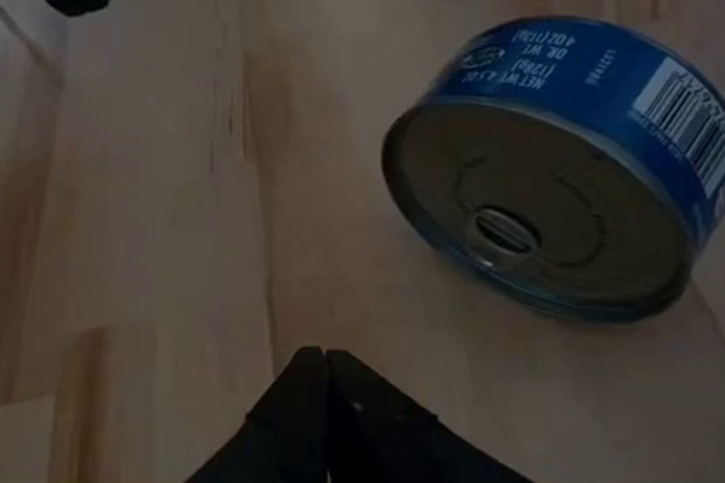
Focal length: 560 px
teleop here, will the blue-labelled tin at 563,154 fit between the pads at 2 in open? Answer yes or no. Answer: No
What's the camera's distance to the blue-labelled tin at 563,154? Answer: Approx. 0.124 m
